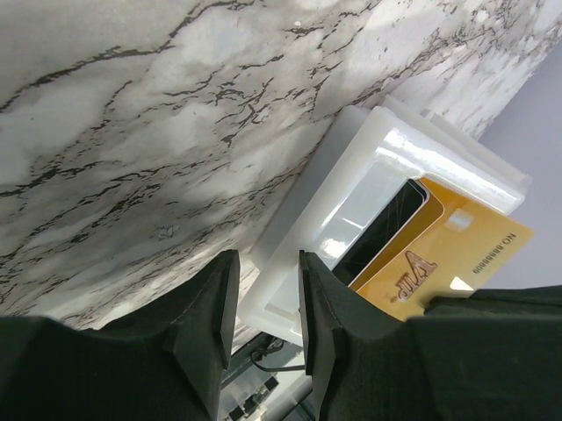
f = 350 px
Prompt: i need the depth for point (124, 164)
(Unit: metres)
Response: Approximately 0.093 metres

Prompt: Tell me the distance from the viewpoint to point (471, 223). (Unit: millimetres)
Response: Approximately 141 millimetres

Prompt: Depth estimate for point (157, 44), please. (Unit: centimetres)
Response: Approximately 7.6 centimetres

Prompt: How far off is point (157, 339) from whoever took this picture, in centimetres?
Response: Approximately 6.4 centimetres

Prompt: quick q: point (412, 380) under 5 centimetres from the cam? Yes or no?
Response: Yes

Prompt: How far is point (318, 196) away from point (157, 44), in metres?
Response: Approximately 0.081 metres

